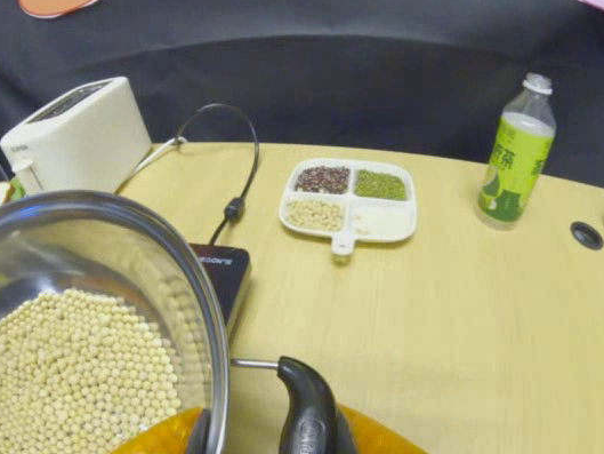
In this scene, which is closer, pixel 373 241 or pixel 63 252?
pixel 63 252

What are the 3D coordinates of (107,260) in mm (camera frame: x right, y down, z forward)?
(-124, 22, 212)

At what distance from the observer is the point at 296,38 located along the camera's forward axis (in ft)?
1.776

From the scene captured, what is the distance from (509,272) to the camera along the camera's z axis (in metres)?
0.363

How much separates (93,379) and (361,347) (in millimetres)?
222

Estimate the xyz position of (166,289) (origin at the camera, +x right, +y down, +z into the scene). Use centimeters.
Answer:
(-7.5, 3.8, 19.0)

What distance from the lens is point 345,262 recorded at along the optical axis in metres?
0.386

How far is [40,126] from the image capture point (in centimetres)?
35.8

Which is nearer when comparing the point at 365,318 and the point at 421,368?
the point at 421,368

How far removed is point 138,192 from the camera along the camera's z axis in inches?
19.40

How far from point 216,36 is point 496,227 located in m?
0.547

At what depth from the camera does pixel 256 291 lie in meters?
0.360

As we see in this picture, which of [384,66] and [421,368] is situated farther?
[384,66]

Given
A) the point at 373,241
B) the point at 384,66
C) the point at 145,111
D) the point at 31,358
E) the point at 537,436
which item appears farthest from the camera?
the point at 145,111

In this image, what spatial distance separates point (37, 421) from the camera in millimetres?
149

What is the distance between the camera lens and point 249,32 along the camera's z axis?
1.770 feet

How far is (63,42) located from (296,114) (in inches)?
19.78

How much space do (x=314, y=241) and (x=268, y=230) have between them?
2.23 inches

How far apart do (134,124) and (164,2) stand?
0.884 feet

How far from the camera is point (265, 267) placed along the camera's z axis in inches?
15.15

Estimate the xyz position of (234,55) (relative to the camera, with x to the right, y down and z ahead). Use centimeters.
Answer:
(-10.6, -34.2, 56.9)

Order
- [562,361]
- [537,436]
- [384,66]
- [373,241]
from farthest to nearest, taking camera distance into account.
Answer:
1. [384,66]
2. [373,241]
3. [562,361]
4. [537,436]

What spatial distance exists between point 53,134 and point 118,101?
14.4cm
